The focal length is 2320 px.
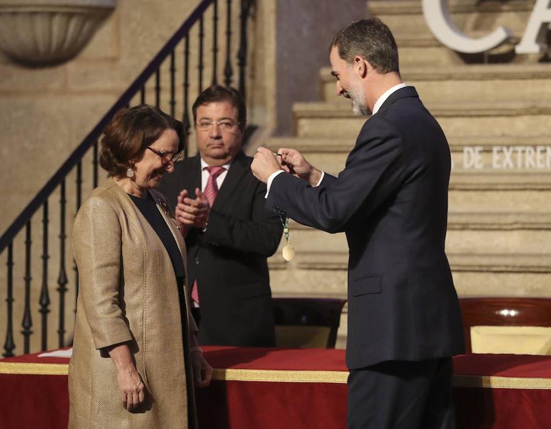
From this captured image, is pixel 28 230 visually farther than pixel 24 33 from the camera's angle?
No

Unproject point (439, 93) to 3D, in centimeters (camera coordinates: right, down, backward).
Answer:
(92, -68, -1298)

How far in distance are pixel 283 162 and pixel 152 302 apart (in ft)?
1.80

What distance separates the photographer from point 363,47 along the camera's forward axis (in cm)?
547

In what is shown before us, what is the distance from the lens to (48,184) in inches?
429

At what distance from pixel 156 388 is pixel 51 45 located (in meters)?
8.90

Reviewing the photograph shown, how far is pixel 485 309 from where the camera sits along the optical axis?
8281 millimetres

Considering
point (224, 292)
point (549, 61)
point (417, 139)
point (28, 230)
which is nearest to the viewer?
point (417, 139)

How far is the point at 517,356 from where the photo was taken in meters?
6.72

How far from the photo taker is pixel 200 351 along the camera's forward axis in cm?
628

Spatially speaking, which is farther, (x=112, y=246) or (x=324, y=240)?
(x=324, y=240)

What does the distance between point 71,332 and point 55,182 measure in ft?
9.83

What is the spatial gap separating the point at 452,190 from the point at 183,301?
5.84 meters

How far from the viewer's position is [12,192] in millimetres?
14570

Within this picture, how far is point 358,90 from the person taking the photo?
5555mm

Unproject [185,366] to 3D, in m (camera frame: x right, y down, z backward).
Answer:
(-0.23, 0.39, -5.92)

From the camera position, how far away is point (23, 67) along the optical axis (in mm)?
14695

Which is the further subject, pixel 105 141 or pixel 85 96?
pixel 85 96

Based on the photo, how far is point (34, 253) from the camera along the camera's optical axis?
14.4 m

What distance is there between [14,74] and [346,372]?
882 centimetres

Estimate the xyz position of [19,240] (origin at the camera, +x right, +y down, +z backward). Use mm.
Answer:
(-1582, 158, -14320)

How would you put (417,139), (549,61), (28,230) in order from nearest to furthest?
(417,139) < (28,230) < (549,61)

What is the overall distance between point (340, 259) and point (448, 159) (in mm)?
5489
